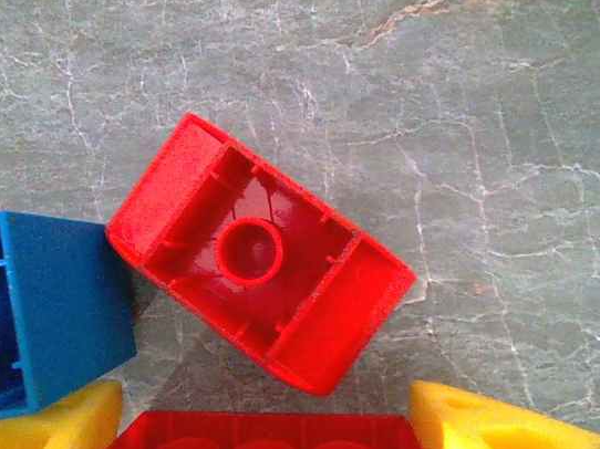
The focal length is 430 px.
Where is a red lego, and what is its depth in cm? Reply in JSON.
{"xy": [257, 257], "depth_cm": 8.7}
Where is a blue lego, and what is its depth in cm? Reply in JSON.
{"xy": [21, 304], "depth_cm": 6.7}
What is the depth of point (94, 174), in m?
0.110
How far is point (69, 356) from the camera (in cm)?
7.9
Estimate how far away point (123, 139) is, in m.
0.109
